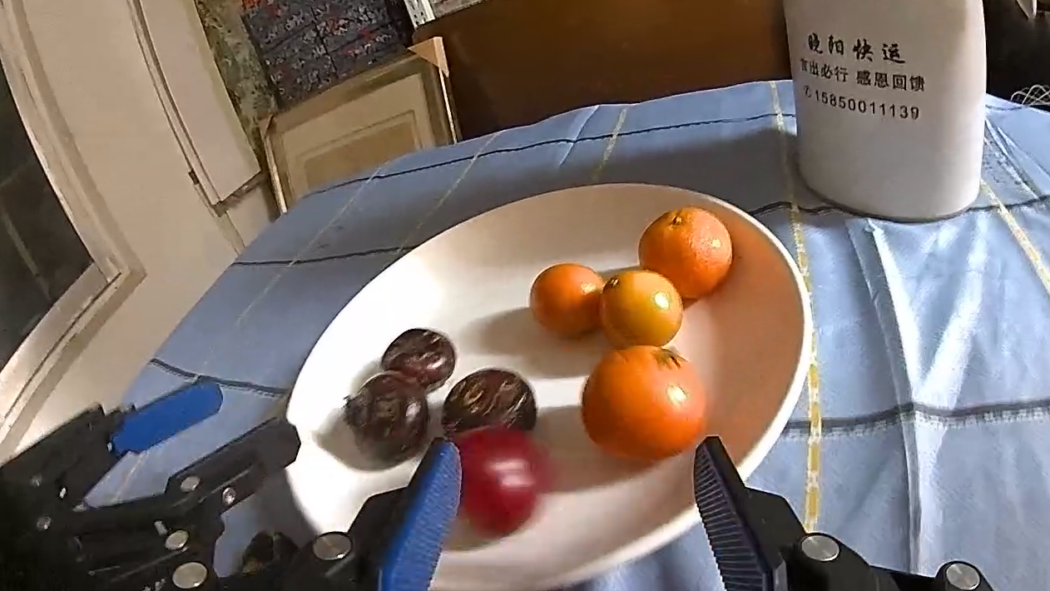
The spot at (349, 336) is 2.6cm above the work surface.
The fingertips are 6.8cm off the work surface.
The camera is 17.6cm above the work surface.
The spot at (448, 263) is 2.1cm above the work surface.
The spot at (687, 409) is 3.5cm above the work surface.
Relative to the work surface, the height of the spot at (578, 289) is 3.4cm.
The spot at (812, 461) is 0.0cm above the work surface.
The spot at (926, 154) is 4.4cm above the work surface.
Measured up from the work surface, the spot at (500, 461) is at 4.2cm.
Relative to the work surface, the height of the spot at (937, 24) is 12.2cm.
